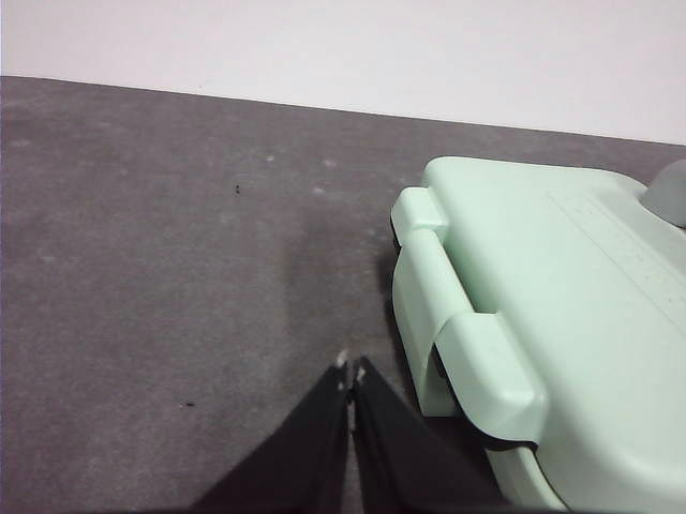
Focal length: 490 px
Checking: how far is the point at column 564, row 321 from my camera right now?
0.202 meters
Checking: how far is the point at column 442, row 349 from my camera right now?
0.217 meters
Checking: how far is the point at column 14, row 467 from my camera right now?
0.207 meters
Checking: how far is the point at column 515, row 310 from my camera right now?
0.210 meters
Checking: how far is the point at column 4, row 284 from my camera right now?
0.297 meters
